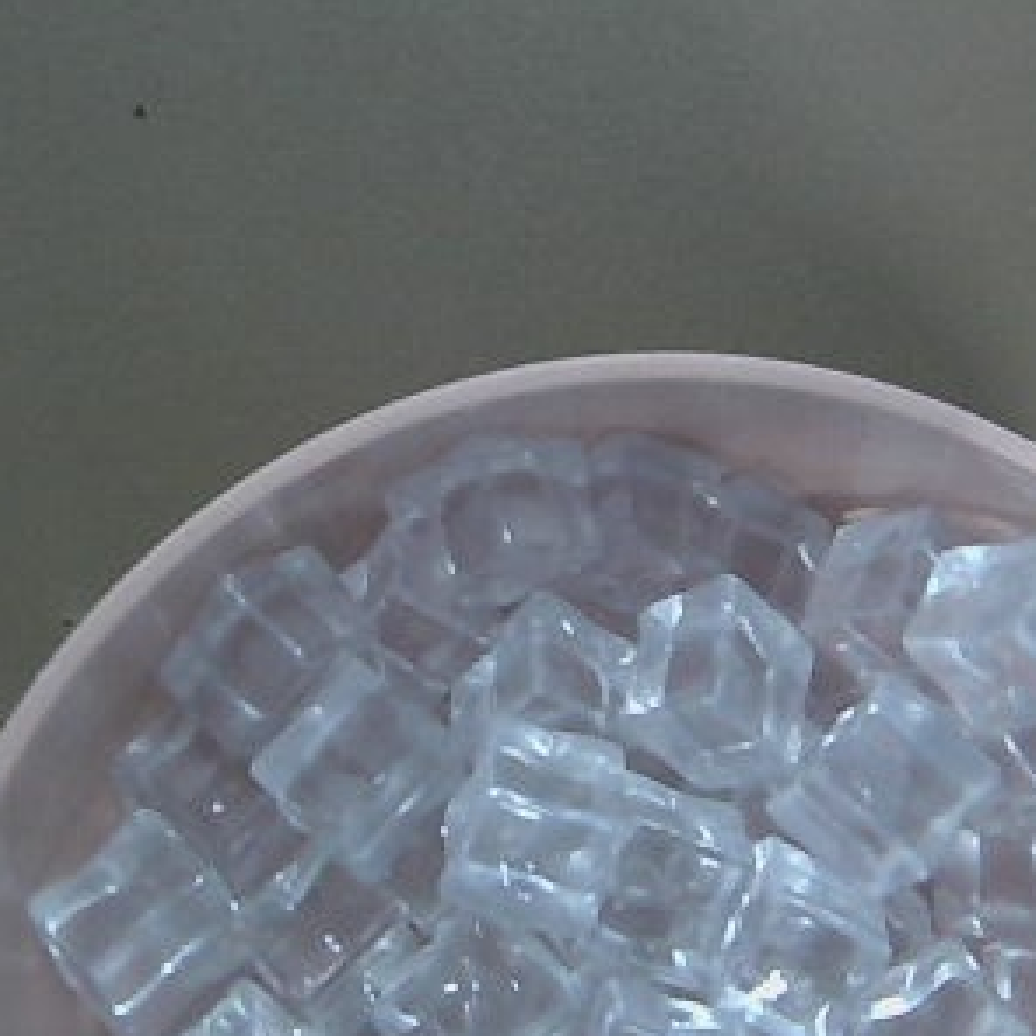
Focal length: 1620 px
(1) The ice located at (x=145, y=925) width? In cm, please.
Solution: 2.6
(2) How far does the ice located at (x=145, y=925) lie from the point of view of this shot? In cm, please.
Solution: 24.2
